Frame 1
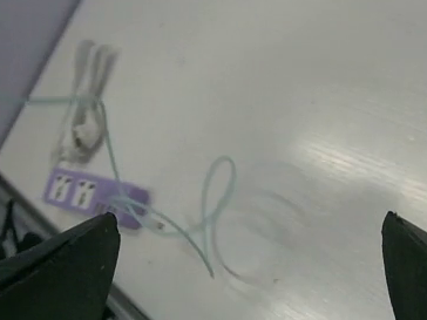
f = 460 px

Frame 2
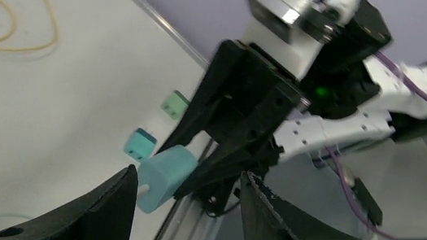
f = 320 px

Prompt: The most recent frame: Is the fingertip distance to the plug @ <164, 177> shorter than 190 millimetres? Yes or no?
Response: yes

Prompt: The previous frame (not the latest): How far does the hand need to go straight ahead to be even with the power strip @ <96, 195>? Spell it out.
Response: two hundred forty-four millimetres

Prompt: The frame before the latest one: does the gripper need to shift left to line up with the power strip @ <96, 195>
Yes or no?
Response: yes

